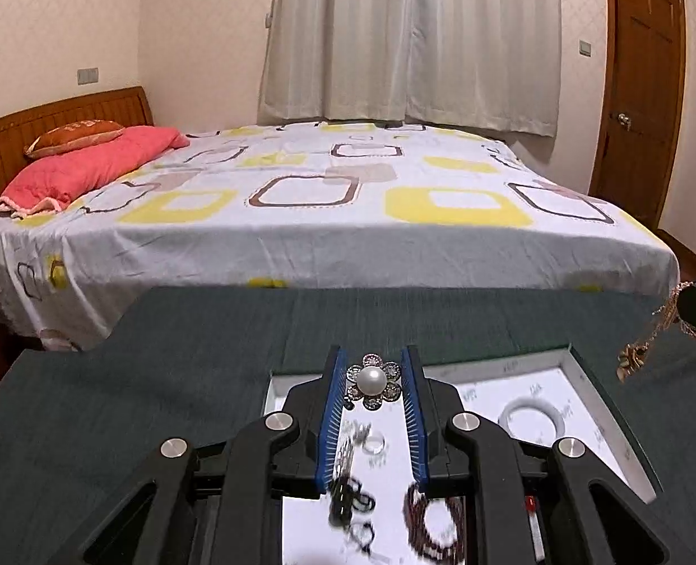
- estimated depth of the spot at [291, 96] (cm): 162.8
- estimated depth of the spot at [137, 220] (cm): 59.1
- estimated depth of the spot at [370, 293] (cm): 51.3
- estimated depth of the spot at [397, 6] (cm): 130.9
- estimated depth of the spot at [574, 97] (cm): 149.3
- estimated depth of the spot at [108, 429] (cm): 27.3
